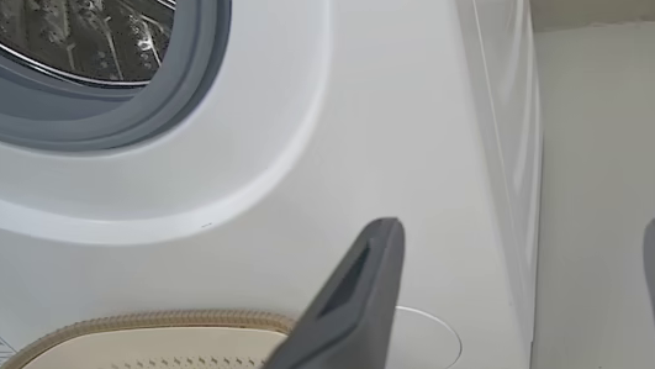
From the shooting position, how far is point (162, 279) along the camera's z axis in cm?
55.1

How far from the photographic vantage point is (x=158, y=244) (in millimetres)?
522

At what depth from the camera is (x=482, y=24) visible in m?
0.371

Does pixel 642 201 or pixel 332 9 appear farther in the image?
pixel 642 201

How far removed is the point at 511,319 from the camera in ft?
1.540

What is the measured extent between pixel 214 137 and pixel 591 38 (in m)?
0.773

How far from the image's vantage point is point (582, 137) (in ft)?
2.553

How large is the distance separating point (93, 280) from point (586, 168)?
0.536 meters

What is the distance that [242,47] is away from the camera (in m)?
0.396

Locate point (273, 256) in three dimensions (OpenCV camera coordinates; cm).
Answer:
(-3.8, 5.3, 49.4)

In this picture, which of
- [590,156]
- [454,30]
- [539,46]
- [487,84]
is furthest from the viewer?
[539,46]

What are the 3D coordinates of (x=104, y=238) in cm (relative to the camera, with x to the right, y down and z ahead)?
(-16.6, 4.0, 54.0)

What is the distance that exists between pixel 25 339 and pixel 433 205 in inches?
17.85

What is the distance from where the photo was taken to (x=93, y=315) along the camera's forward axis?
2.011ft

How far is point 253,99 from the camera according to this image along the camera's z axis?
41.8 cm

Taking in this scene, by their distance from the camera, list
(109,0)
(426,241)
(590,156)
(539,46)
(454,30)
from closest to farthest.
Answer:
1. (454,30)
2. (426,241)
3. (109,0)
4. (590,156)
5. (539,46)

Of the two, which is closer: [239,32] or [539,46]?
[239,32]

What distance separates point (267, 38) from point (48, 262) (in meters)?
0.301

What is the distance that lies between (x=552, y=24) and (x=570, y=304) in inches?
24.05

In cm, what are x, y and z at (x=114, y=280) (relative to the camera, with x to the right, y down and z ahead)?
(-16.7, 7.7, 57.0)

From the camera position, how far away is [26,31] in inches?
22.43

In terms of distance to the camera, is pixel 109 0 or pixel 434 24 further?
pixel 109 0

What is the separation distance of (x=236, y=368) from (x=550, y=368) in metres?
0.275
